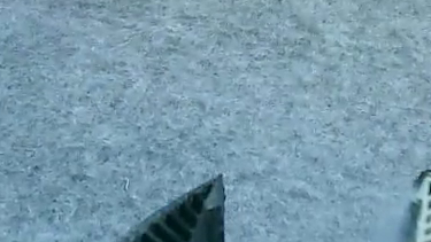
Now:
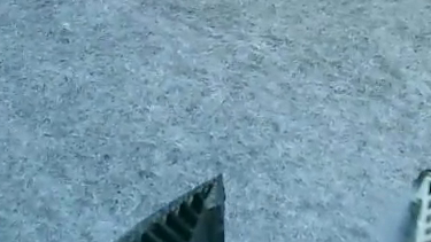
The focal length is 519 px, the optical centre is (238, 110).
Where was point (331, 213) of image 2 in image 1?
[269, 181]
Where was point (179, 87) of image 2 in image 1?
[100, 84]
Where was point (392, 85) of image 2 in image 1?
[311, 42]
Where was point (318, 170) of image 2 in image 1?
[249, 139]
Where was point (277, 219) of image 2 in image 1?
hidden
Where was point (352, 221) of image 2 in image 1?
[289, 183]
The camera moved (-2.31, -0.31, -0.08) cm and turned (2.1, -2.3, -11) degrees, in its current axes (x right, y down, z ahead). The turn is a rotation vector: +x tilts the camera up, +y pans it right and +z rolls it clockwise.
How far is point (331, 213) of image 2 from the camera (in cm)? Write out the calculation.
In image 1: (269, 181)
Lens distortion: small
With the camera's turn undone = (269, 181) rotated by (-2.1, 2.3, 11) degrees = (274, 207)
Parallax in x = 274 - 331 = -57 px
Pixels from centre = 274 - 238 = 36 px
Depth = (focal length * move right - pixels from centre * move ahead) / parallax = (519 * (-2.31) - 36 * (-0.08)) / (-57) = (-1198.89 - (-2.88)) / (-57) = -1196.01 / (-57) = 21.0 cm
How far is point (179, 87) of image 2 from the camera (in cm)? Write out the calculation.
In image 1: (100, 84)
Lens distortion: small
With the camera's turn undone = (100, 84) rotated by (-2.1, 2.3, 11) degrees = (128, 80)
Parallax in x = 128 - 179 = -51 px
Pixels from centre = 128 - 238 = -110 px
Depth = (focal length * move right - pixels from centre * move ahead) / parallax = (519 * (-2.31) - (-110) * (-0.08)) / (-51) = (-1198.89 - 8.8) / (-51) = -1207.69 / (-51) = 23.7 cm
